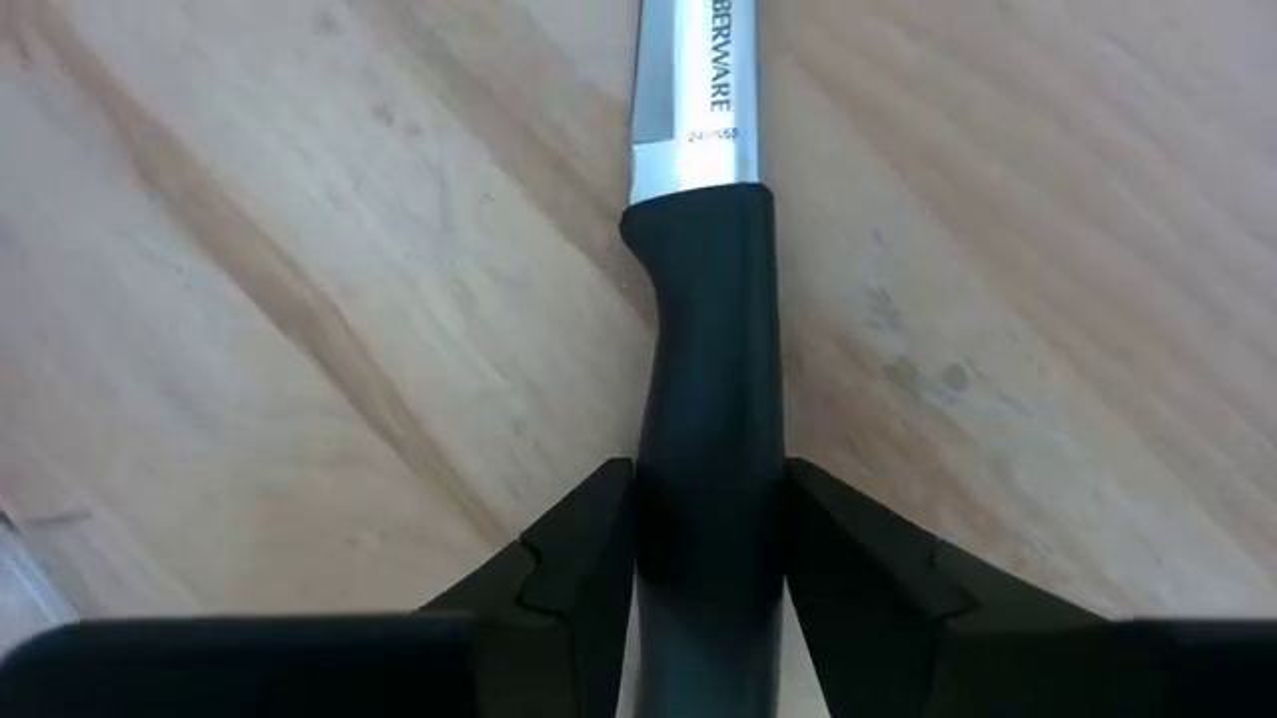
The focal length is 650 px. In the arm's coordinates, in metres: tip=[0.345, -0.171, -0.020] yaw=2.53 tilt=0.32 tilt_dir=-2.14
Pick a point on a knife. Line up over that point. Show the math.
Knife: at (703, 300)
Spot straight below the gripper: (703, 478)
Gap right in the picture ≈ -0.001 m
Gap up in the picture ≈ 0.028 m
Picture right, in the arm's axes = (cos(yaw), sin(yaw)) = (cos(2.53), sin(2.53)) = (-0.819, 0.574)
Picture up, in the arm's axes = (-sin(yaw), cos(yaw)) = (-0.574, -0.819)
Move = gap right * picture right + gap up * picture up = -0.001 * (-0.819, 0.574) + 0.028 * (-0.574, -0.819) = (-0.015, -0.024) m
Goal = tip + move = (0.345, -0.171) + (-0.015, -0.024) = (0.330, -0.195) m
Distance to move = sqrt((-0.015)^2 + (-0.024)^2) = 0.028 m
Already lined up (within 0.02 m)? 0.028 >= 0.02, so no
